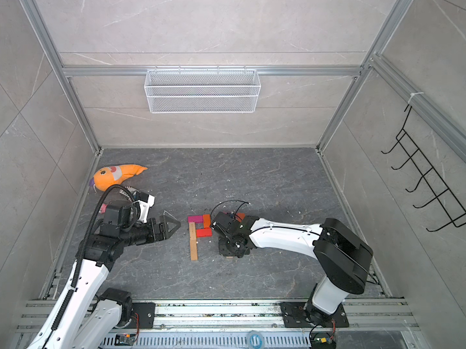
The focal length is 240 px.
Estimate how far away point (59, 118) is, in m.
0.961
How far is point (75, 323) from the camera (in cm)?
43.4
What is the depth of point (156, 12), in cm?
78.9
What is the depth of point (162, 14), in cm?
79.1
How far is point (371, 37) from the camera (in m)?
0.859
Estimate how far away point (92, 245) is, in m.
0.521
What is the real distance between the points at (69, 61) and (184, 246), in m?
0.847
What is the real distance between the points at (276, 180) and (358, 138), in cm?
38.0
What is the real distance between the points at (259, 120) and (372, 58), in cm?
47.5
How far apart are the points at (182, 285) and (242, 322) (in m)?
0.224
